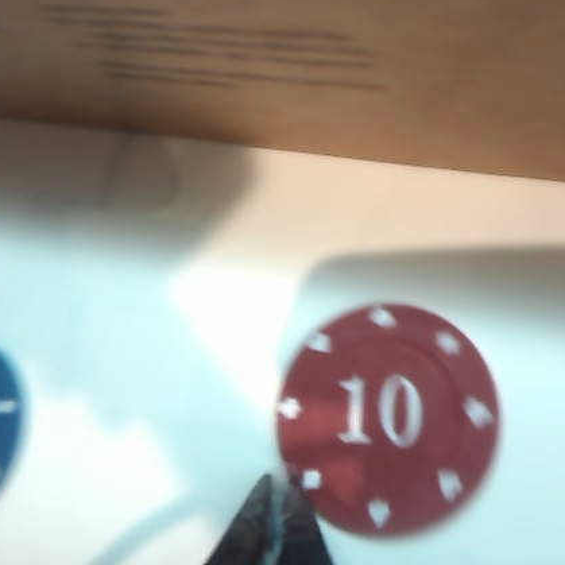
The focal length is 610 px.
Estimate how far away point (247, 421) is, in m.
0.112
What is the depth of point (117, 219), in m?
0.131
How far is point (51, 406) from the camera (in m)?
0.122
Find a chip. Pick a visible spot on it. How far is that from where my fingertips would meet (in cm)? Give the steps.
Where the fingertips would meet: pixel (280, 478), depth ≈ 9.6 cm
Chip: pixel (389, 402), depth ≈ 10.6 cm
Ahead = object depth - fingertip depth = 10.6 - 9.6 = 1.0 cm
Right of the fingertips ≈ 1.8 cm
Down from the fingertips ≈ -0.9 cm
Total distance = √(ahead² + right² + down²) = √(1.0² + 1.8² + (-0.9)²) = 2.2 cm
